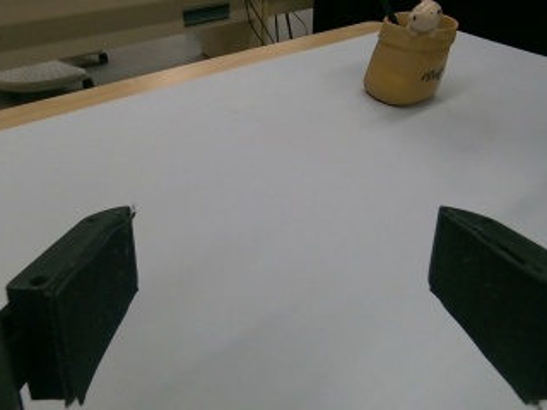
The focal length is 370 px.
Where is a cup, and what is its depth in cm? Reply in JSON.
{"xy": [405, 65], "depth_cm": 37.3}
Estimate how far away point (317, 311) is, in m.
0.21
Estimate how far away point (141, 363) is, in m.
0.19
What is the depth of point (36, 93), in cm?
171.0
